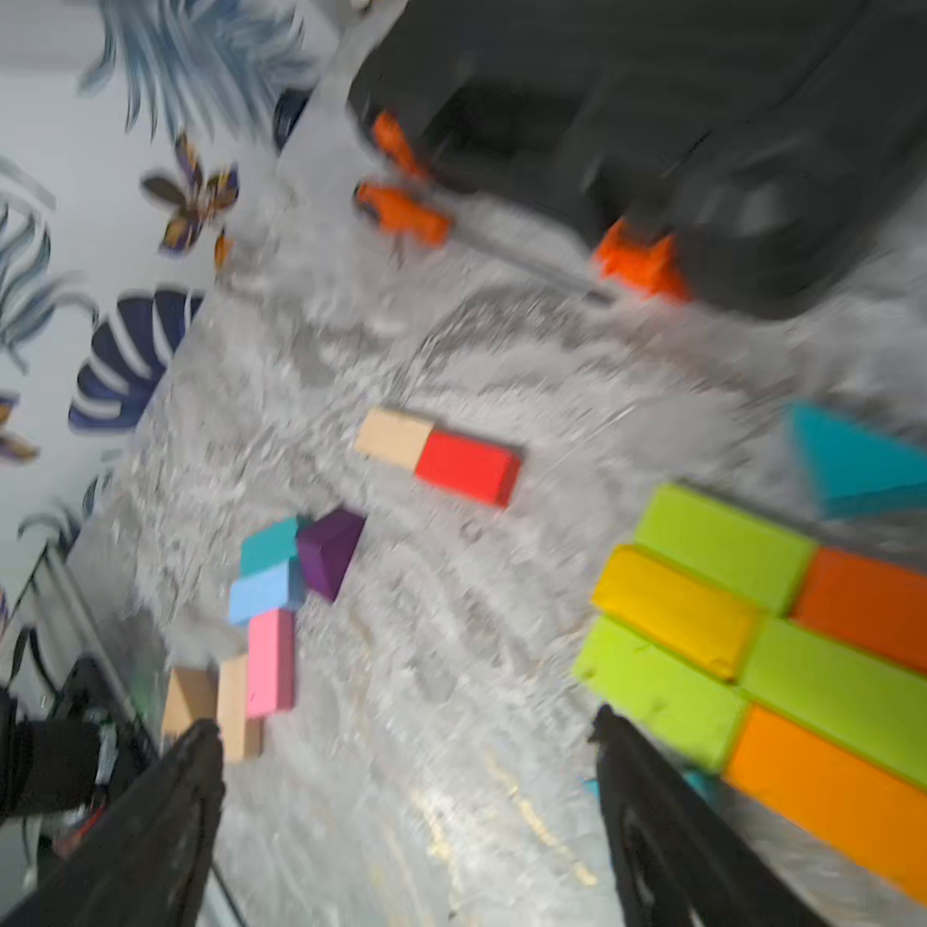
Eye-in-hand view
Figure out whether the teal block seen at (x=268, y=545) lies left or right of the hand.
left
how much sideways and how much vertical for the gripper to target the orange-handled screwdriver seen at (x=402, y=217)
left by 12 millimeters, then up by 60 millimeters
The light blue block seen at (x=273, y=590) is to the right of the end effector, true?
nope
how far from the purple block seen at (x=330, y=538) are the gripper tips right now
about 244 millimeters
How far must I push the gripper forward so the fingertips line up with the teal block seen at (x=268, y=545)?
about 245 millimeters
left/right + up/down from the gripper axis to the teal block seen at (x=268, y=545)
left by 107 millimeters, then down by 136 millimeters
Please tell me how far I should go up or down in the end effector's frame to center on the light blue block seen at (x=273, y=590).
down by 149 millimeters
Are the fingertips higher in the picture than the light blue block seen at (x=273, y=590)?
nope
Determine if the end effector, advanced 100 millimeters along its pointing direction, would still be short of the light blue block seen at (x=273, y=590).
yep
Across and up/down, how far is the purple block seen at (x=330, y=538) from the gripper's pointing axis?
left by 55 millimeters, then down by 107 millimeters
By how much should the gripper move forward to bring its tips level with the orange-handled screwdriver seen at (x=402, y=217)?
about 379 millimeters
